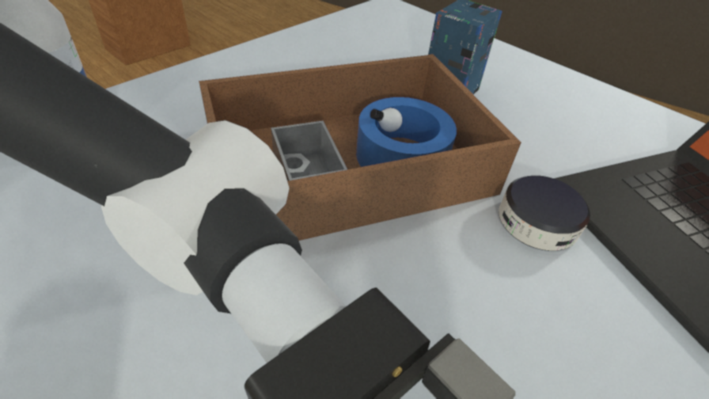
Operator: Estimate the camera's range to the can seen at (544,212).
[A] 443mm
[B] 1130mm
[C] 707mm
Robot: A
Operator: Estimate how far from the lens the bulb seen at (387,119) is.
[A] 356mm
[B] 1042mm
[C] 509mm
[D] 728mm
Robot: C
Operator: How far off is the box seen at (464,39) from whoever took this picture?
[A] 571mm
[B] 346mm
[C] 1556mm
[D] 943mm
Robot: A
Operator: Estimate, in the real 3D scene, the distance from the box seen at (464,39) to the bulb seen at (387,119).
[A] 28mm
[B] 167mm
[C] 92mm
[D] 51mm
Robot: B
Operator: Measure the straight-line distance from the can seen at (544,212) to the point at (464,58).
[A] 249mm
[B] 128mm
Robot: A
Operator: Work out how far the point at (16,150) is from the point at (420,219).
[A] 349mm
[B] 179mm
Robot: A
